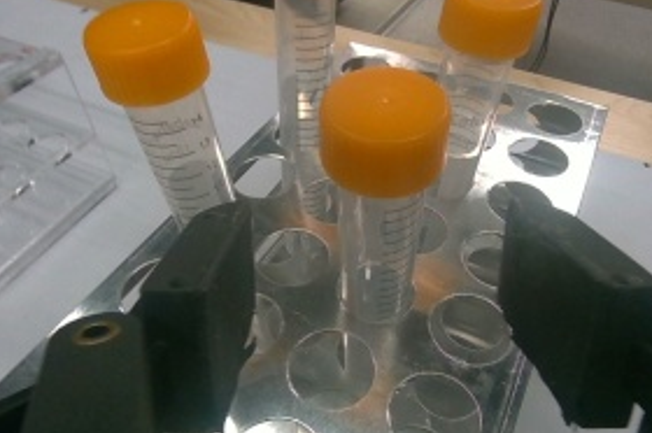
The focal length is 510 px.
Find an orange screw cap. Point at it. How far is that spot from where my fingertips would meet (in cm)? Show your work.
Where the fingertips would meet: at (381, 283), depth ≈ 11.2 cm
Orange screw cap: at (492, 8), depth ≈ 10.4 cm
Forward = object depth - fingertip depth = 10.4 - 11.2 = -0.8 cm
Right of the fingertips ≈ 2.2 cm
Down from the fingertips ≈ -5.7 cm
Straight-line distance = √(forward² + right² + down²) = √((-0.8)² + 2.2² + (-5.7)²) = 6.2 cm
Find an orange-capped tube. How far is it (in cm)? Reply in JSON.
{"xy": [385, 105], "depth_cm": 7.8}
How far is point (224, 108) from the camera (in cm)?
30.0
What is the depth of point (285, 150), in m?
0.159
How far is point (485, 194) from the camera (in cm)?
14.6
